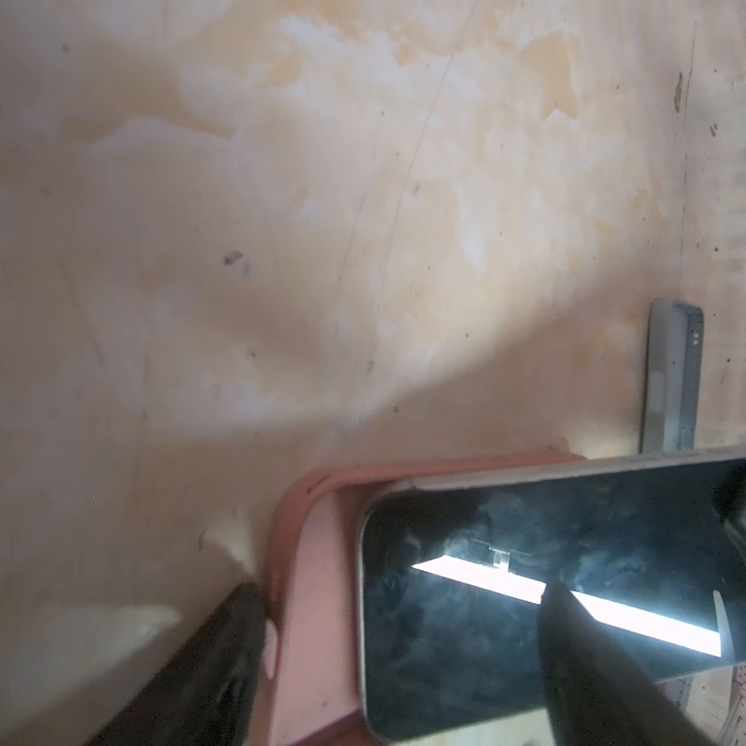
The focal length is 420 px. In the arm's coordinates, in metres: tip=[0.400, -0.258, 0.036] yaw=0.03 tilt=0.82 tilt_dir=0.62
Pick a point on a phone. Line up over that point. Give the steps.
Phone: at (441, 614)
Going straight down, the gripper lands at: (356, 583)
Error right in the image ≈ 0.022 m
Error up in the image ≈ -0.013 m
Image right, in the arm's axes = (cos(yaw), sin(yaw)) = (cos(0.03), sin(0.03)) = (1.000, 0.030)
Image up, in the arm's axes = (-sin(yaw), cos(yaw)) = (-0.030, 1.000)
Move = error right × image right + error up × image up = 0.022 × (1.000, 0.030) + (-0.013) × (-0.030, 1.000) = (0.022, -0.012) m
Goal = tip + move = (0.400, -0.258) + (0.022, -0.012) = (0.422, -0.270) m
Length of the move = √(0.022² + (-0.012)²) = 0.025 m
Lined up before moving (within 0.02 m)? 0.025 ≥ 0.02, so no
